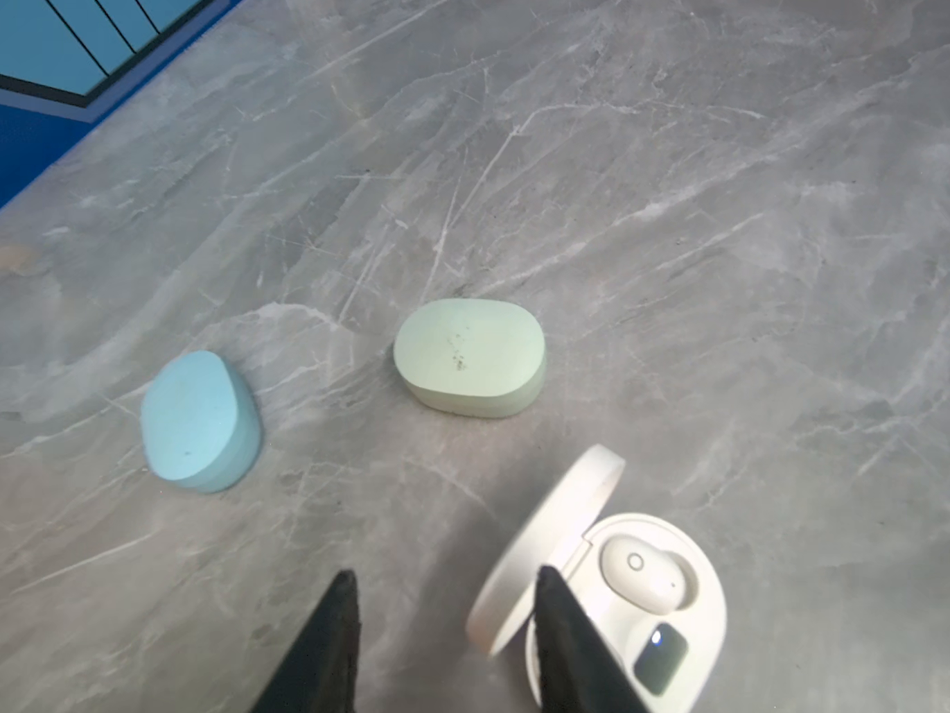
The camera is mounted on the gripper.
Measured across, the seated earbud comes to 1.5 cm.
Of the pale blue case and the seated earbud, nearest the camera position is the seated earbud.
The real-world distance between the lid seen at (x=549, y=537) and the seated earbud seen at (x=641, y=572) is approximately 3.0 cm.
